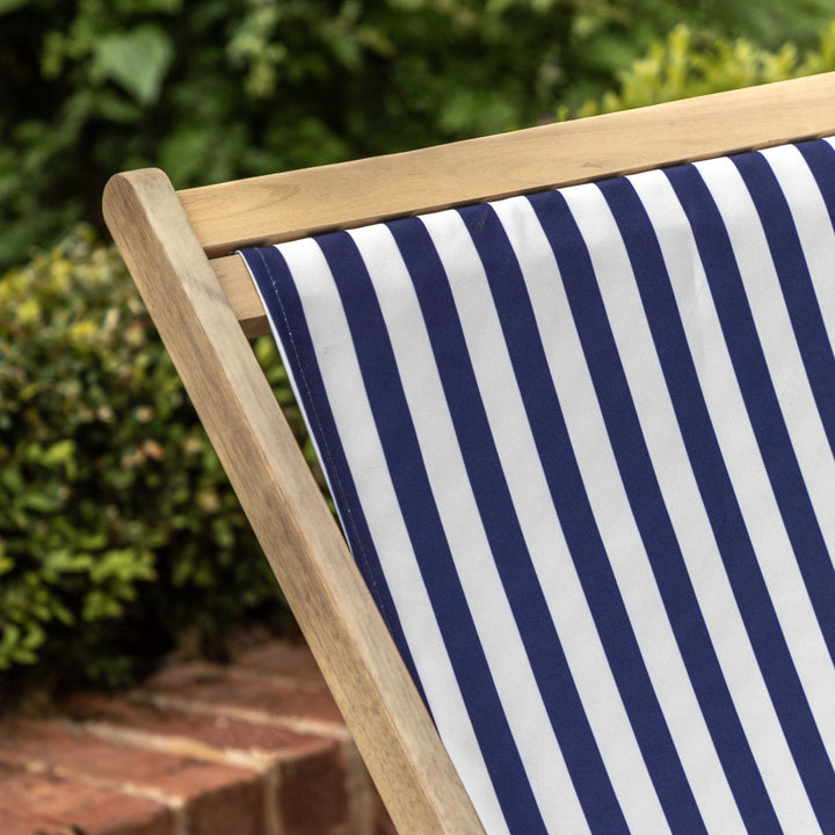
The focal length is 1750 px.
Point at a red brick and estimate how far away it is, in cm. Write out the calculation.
Pixel: (196, 728)
Edge pixels: (62, 705), (335, 749)
Span in the image = sqrt((335 - 62)^2 + (749 - 705)^2) = 277 px
Real span ≈ 20.0 cm
Distance = focal length * real span / span in the image = 1750 * 20.0 / 277 = 126.4 cm
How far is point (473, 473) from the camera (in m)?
0.813
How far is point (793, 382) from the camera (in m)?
0.881
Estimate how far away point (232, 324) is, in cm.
76.9
